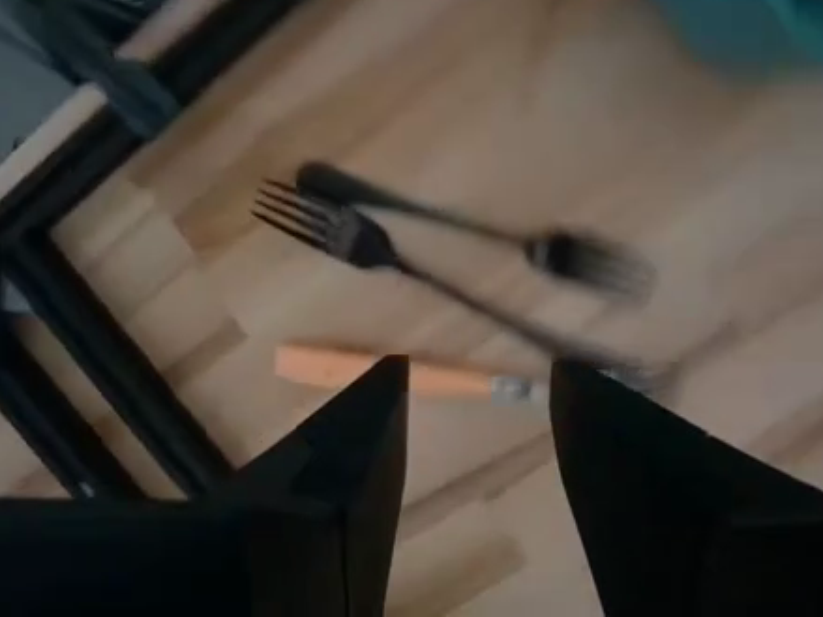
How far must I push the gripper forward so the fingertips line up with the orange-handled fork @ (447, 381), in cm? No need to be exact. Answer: 17
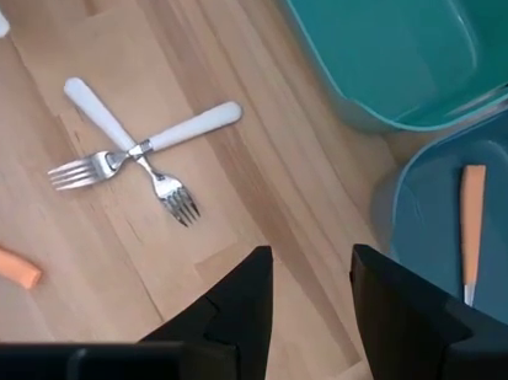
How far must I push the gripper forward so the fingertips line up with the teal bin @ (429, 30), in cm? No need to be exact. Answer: 31
